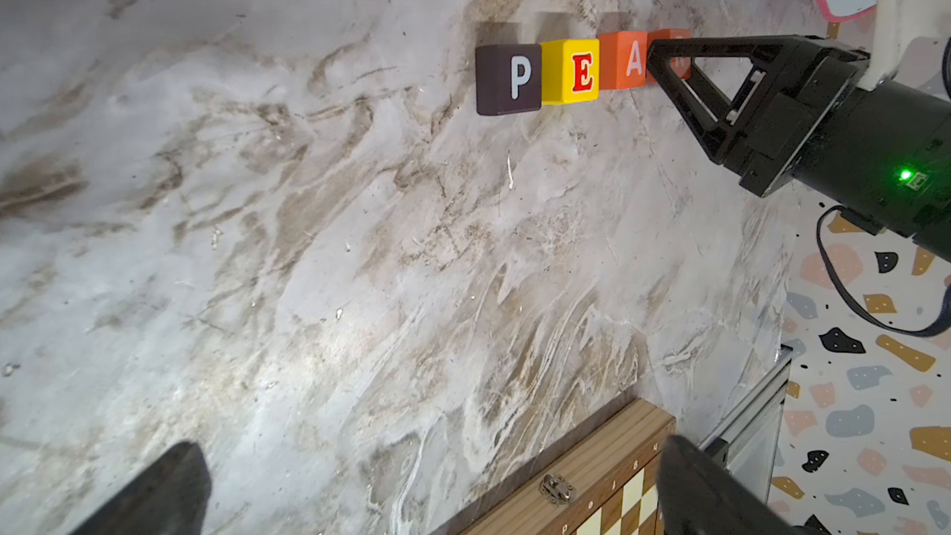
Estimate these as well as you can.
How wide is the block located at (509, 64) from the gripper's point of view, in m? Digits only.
0.033
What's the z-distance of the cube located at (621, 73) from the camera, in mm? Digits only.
258
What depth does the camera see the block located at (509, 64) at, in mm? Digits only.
205
